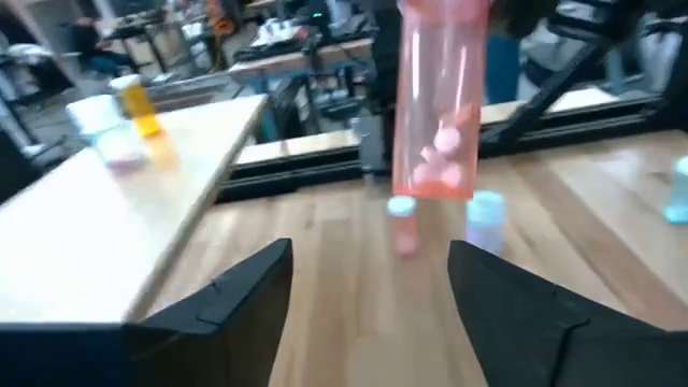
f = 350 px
**Would you say the white cap at (x=402, y=204) is less than 110 millimetres from the gripper's fingertips? (yes/no)**
No.

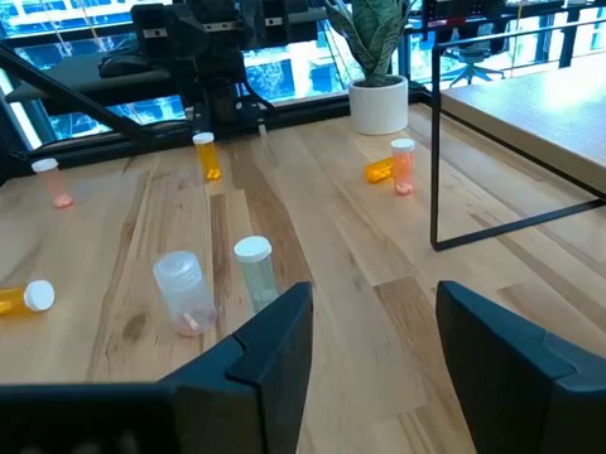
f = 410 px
**Would you say the white cap at (x=251, y=250) is less than 95 millimetres from the gripper's fingertips? (yes/no)**
No.

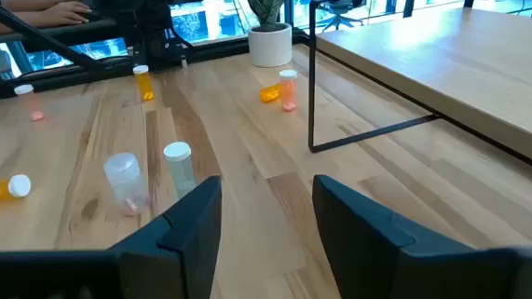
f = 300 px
**Would you say the white cap at (x=176, y=152) is less than 110 millimetres from the gripper's fingertips? (yes/no)**
No.

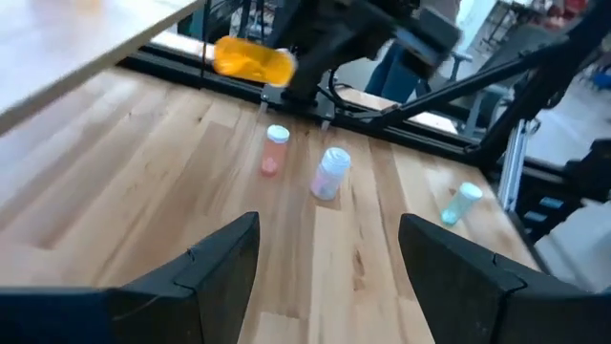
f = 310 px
**Would you say the pink medicine bottle at (x=277, y=141) is less than 100 millimetres from the gripper's fingertips? (yes/no)**
No.

